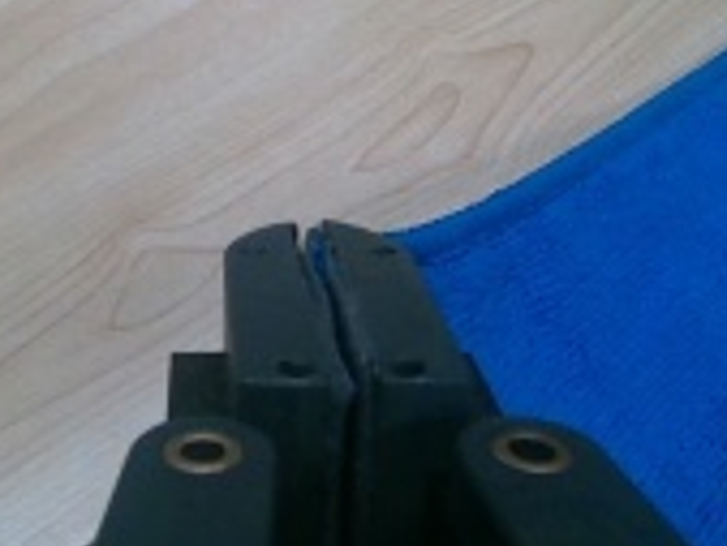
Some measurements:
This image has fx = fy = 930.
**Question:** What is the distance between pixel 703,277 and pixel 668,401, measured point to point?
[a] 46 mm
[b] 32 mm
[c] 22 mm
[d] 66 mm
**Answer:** [b]

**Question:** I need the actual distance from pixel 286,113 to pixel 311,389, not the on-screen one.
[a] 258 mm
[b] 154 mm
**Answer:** [b]

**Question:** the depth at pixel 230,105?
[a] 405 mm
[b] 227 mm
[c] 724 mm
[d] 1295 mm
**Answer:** [b]

